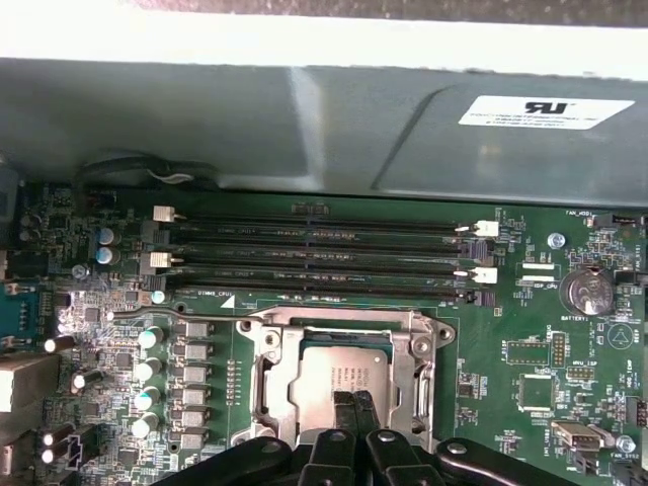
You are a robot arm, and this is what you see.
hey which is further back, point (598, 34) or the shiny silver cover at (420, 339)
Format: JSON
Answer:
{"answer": "shiny silver cover at (420, 339)"}
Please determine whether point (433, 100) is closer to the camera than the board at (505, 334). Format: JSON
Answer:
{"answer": true}
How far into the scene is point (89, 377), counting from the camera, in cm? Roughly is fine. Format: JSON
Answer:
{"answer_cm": 18}
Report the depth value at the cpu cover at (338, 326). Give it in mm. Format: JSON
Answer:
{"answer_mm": 188}
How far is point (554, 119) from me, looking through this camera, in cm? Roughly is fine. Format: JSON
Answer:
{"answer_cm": 9}
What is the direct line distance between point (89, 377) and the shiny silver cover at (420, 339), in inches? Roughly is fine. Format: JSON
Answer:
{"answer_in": 6}
